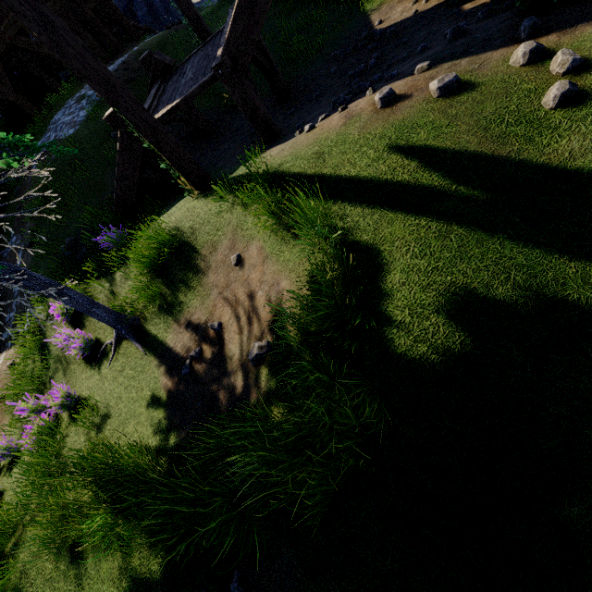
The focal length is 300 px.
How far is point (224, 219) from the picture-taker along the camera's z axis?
5320 mm

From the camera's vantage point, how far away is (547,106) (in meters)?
3.32

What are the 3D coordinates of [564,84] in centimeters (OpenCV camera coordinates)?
(291, -229, 321)

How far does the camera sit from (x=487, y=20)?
4.95 meters

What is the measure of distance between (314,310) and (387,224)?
1.33 metres

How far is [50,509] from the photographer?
4.28 m

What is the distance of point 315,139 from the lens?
473cm

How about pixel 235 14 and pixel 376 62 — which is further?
pixel 376 62

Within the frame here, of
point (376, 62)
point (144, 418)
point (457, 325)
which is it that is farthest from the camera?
point (376, 62)

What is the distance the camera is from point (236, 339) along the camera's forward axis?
458cm

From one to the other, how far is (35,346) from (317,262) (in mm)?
8489

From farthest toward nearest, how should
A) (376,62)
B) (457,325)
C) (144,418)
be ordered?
1. (376,62)
2. (144,418)
3. (457,325)

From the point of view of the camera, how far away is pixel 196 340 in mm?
5148

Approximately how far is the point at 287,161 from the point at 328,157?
82 centimetres

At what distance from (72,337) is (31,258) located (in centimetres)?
522

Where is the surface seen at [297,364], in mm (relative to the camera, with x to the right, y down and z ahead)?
(16, 771, 3312)

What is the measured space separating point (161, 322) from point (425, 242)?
496 cm

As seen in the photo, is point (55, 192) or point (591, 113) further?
point (55, 192)

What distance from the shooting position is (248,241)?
4871 millimetres

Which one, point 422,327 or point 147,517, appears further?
point 147,517

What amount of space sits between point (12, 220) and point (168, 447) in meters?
14.0

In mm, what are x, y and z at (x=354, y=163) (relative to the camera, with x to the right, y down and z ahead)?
(802, -1813, 4043)

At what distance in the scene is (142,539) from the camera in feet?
11.6
